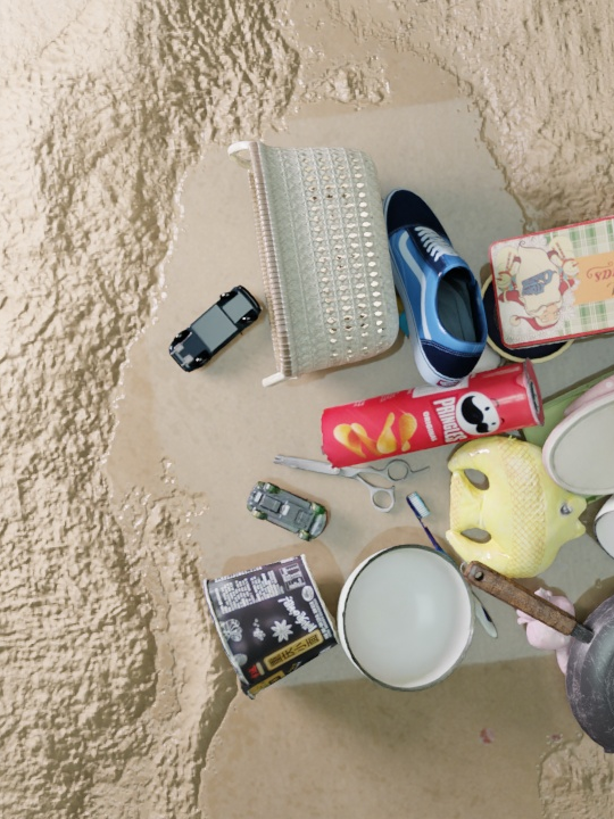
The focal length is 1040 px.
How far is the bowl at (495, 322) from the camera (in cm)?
113.2
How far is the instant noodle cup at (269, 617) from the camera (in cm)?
111.3
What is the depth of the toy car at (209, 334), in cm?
114.6
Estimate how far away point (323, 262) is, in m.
1.007
